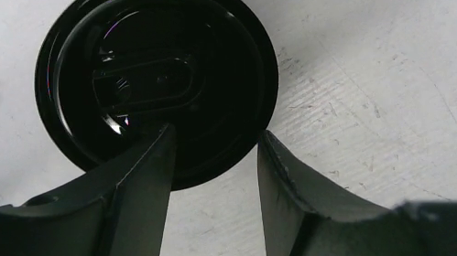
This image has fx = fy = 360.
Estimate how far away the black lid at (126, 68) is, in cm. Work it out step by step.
Physical size ≈ 9.5 cm
Endpoints: (40, 51), (275, 100)
Size in the image = √((275 − 40)² + (100 − 51)²) = 240 px
Depth = focal length × physical size ÷ size in the image = 360 × 9.5 ÷ 240 = 14.2 cm
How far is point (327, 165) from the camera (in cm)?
18.6
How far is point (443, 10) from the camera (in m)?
0.16
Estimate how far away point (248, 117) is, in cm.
15.1
